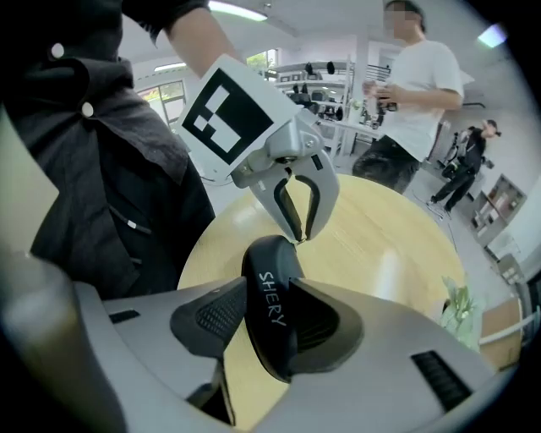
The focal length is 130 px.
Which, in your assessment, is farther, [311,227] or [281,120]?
[311,227]

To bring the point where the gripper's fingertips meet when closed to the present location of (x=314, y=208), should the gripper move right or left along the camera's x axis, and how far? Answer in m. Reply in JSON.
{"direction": "right", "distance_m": 0.058}

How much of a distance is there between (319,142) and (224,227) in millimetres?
218

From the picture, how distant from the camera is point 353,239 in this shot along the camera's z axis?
0.200 meters

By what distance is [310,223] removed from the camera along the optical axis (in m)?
0.153

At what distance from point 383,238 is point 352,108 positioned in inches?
71.99

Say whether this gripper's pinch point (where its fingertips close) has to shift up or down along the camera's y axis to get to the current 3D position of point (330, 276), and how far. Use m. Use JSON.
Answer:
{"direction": "down", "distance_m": 0.034}

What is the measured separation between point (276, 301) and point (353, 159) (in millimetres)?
3140

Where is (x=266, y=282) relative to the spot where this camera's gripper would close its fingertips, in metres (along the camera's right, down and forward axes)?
(0.005, 0.011, 0.007)

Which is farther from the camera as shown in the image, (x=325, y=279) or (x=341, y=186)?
(x=341, y=186)

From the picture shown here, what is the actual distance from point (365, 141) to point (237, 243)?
3.572 m

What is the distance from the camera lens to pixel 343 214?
24.6 centimetres

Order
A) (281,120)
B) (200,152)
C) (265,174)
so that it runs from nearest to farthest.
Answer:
(281,120) → (200,152) → (265,174)

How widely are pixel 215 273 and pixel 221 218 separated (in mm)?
122

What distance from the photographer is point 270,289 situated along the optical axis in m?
0.108

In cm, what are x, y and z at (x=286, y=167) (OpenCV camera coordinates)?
(1.8, -5.0, 12.5)

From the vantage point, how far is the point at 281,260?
0.422ft

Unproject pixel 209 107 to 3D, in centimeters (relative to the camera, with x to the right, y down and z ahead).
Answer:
(-4.9, -8.8, 8.0)

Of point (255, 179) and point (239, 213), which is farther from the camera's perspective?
point (239, 213)

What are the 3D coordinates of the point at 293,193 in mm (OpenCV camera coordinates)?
(60, -55, 306)

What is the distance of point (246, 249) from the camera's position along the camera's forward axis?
207mm

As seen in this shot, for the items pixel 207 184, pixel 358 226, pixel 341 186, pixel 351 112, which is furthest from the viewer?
pixel 207 184

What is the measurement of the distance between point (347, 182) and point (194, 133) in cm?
38.1

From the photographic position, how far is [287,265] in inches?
5.07

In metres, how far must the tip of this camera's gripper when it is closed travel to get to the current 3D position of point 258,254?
0.030

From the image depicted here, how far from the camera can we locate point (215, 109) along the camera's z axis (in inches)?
3.20

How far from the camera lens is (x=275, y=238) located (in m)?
0.153
